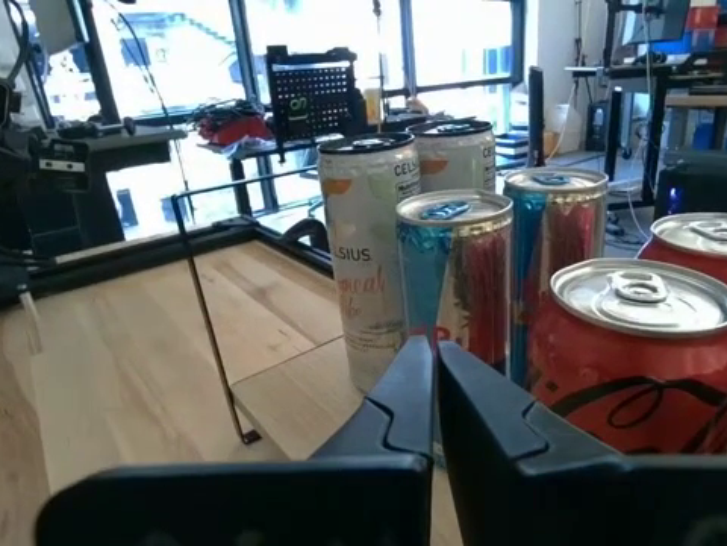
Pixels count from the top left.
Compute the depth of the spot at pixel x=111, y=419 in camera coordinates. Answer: 0.402 m
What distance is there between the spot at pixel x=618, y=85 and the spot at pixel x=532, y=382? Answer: 3.840 m
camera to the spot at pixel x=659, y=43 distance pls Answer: 3.088 m
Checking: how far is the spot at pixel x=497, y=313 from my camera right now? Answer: 0.221 m
